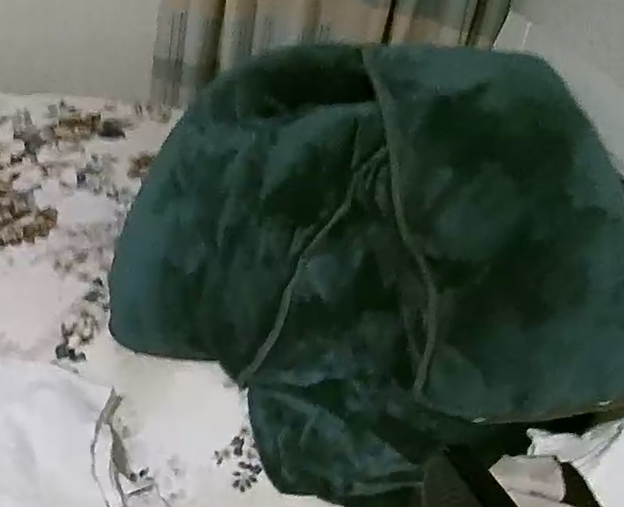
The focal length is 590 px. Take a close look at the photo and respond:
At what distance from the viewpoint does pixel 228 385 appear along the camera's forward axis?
2.574ft

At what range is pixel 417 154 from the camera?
875mm

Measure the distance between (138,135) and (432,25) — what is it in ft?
2.81

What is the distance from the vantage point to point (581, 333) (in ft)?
2.58

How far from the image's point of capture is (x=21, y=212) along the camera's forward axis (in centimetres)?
94.9

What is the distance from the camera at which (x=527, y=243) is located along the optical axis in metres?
0.82

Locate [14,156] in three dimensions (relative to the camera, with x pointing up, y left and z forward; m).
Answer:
(0.205, 0.594, 1.087)

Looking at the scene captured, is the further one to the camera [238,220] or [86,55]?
[86,55]

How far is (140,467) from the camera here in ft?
2.14

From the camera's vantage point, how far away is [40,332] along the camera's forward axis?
75.9 centimetres

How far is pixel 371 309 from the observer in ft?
2.70

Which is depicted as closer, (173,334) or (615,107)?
(173,334)

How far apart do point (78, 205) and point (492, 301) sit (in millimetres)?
715

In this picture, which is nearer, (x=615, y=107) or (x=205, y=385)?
(x=205, y=385)

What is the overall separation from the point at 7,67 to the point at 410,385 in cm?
140.4

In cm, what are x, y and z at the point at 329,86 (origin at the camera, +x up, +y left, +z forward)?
(28.5, -3.8, 100.0)

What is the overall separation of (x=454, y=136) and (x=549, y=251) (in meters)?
0.22

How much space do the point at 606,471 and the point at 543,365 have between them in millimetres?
233

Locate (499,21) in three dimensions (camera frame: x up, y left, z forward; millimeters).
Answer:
(634, -550, 1519)

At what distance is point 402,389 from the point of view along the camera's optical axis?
30.38 inches

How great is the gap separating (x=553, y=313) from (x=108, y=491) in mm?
628
